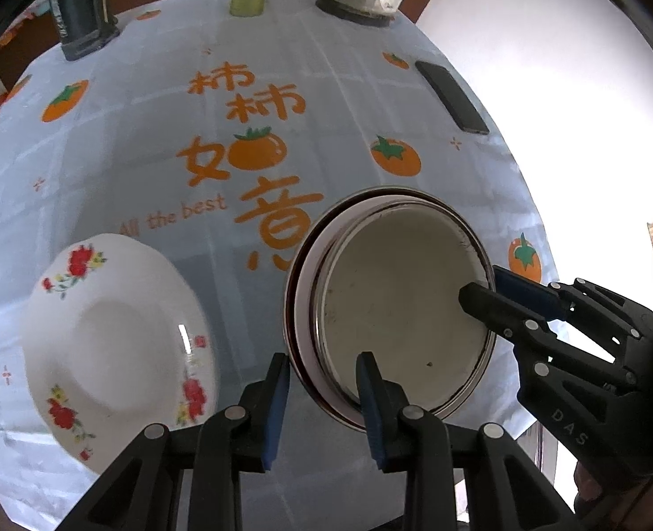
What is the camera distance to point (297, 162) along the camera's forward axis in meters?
0.247

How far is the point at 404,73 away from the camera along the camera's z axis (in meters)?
0.342

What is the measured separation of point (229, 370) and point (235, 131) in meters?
0.221

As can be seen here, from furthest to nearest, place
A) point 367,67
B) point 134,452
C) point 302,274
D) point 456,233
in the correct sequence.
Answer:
point 367,67 → point 456,233 → point 302,274 → point 134,452

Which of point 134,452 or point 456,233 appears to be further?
point 456,233

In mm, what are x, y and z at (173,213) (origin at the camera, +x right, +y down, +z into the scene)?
(-131, -47, 206)

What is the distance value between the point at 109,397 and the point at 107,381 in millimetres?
15

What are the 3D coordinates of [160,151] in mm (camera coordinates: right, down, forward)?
(-161, -117, 216)

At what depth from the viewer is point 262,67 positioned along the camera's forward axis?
27.5 centimetres

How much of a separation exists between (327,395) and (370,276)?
0.073m

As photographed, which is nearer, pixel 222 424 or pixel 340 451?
pixel 222 424

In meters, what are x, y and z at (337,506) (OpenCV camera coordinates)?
(0.011, 0.214, 0.174)

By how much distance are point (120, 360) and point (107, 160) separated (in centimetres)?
20.1

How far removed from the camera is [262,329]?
0.663 feet

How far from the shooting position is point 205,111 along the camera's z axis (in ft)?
0.785

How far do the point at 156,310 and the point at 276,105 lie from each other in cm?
23.6

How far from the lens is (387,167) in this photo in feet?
0.896

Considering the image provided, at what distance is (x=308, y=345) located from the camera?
104 millimetres

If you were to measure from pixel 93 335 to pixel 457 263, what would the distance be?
0.262m

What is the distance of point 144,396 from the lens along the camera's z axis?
0.157m

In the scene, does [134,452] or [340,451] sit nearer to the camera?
[134,452]

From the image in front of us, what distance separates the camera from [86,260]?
14.3 centimetres

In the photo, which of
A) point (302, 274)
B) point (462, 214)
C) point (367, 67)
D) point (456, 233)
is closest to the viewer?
point (302, 274)
